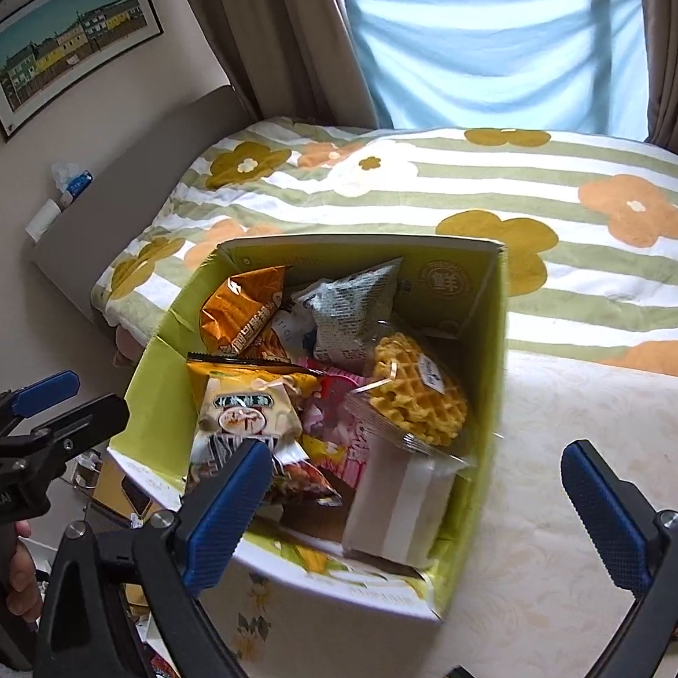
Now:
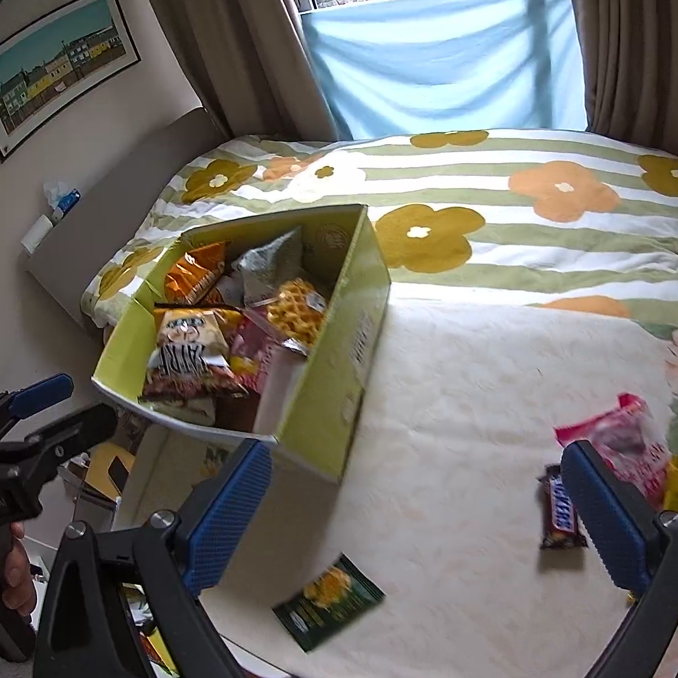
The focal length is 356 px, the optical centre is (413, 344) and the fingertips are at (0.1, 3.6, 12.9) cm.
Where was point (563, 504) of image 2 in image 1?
out of view
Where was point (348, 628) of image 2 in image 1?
out of view
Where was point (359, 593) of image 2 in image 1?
out of view
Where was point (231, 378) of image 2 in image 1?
[316, 480]
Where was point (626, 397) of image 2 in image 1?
out of view
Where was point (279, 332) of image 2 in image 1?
[386, 421]
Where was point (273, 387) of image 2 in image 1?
[373, 486]
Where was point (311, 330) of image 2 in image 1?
[431, 418]
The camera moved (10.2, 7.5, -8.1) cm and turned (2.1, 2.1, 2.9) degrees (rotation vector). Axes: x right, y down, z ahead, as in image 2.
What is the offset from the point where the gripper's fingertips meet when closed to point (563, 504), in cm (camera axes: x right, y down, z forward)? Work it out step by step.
In image 1: out of view, so can't triangulate
Estimated depth ≈ 24.5 cm
Right of the camera ≈ 12.0 cm
Down from the camera ≈ 12.7 cm
From the fingertips = (right, down, depth) − fingertips = (12.0, 12.7, 24.5) − (0.1, 3.6, 12.9) = (11.9, 9.1, 11.6) cm
Between the fingers? no
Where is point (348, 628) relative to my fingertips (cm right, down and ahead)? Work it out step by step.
In image 1: out of view, so can't triangulate
Estimated depth ≈ 22.7 cm
Right of the camera ≈ -5.5 cm
Down from the camera ≈ 24.1 cm
From the fingertips = (right, down, depth) − fingertips = (-5.5, 24.1, 22.7) − (0.1, 3.6, 12.9) = (-5.6, 20.5, 9.8) cm
Between the fingers? no
